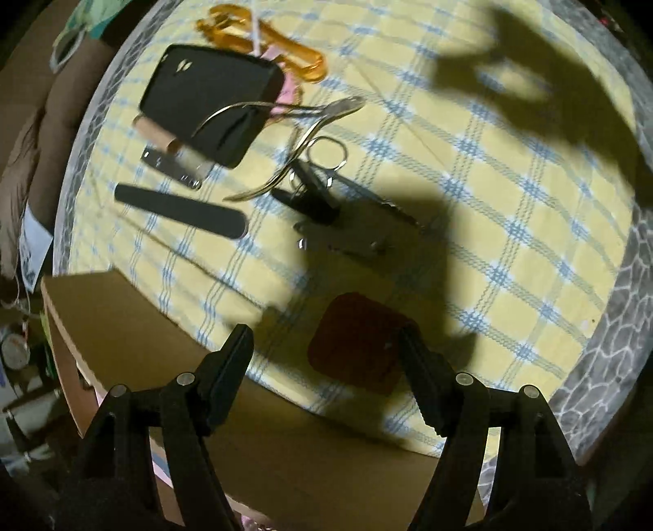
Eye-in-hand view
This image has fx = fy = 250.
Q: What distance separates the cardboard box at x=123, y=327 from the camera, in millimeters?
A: The cardboard box at x=123, y=327 sits about 128 millimeters away.
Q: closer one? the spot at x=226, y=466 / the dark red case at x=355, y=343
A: That would be the spot at x=226, y=466.
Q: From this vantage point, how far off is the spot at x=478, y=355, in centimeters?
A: Approximately 12 centimeters.
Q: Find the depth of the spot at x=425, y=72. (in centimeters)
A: I'd estimate 11 centimeters.
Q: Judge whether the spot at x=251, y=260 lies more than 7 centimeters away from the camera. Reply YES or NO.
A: YES
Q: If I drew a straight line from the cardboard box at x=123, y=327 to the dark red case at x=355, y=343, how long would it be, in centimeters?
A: It comes to 16 centimeters.
